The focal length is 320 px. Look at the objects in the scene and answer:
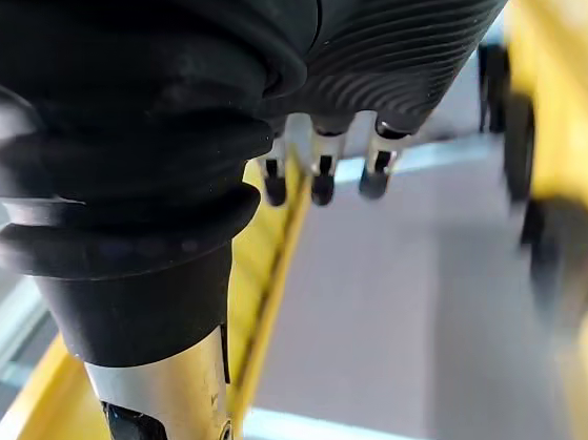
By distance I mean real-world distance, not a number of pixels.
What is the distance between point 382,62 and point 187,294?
7.8cm

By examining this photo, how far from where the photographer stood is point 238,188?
7.3cm

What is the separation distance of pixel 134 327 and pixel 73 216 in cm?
2.7

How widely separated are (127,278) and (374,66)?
8.3 cm

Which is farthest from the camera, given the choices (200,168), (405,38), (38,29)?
(405,38)

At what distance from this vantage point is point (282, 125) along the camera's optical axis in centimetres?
12.6

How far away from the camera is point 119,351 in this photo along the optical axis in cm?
6.9

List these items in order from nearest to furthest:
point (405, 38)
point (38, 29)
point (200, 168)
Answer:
point (38, 29) → point (200, 168) → point (405, 38)

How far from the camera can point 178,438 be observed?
0.081 metres

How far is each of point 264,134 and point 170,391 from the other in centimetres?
6.7

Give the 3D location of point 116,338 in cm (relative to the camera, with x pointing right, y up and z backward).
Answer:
(-4.0, -2.7, -6.7)

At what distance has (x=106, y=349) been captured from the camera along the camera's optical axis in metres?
0.068

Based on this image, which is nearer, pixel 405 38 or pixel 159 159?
pixel 159 159

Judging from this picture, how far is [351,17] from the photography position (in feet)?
0.236

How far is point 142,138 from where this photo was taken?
53 mm

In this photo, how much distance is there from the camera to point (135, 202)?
57mm

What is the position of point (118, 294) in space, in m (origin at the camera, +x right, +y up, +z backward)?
(-0.037, -0.016, -0.063)

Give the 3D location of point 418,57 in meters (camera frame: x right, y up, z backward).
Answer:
(0.032, 0.043, -0.088)

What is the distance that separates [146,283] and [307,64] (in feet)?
0.214

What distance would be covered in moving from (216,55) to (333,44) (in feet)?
0.124

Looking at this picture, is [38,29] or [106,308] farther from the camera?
[106,308]

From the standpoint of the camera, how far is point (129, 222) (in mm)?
58
